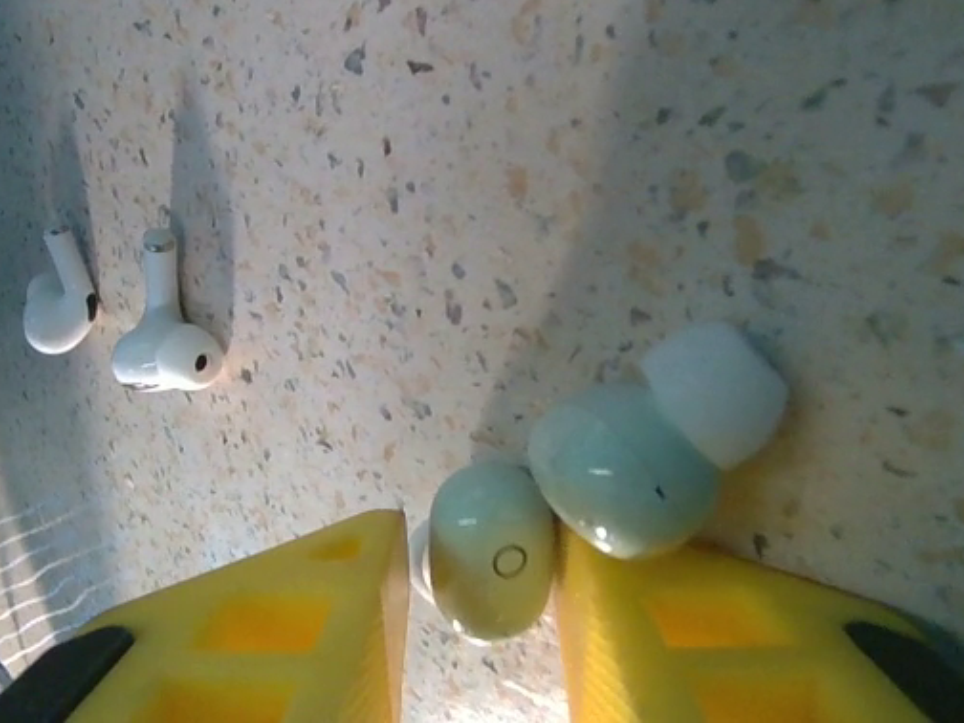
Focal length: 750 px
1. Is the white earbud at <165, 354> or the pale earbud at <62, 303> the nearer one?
The white earbud.
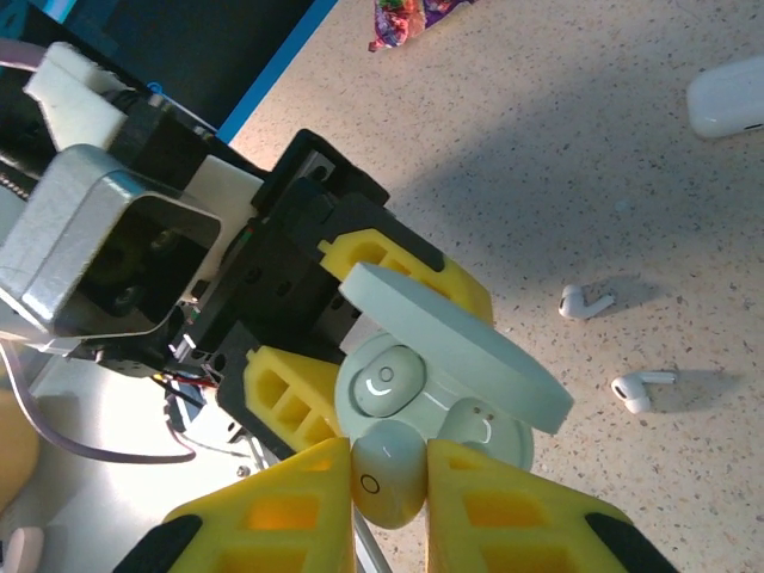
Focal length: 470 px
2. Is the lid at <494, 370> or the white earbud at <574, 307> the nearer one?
The lid.
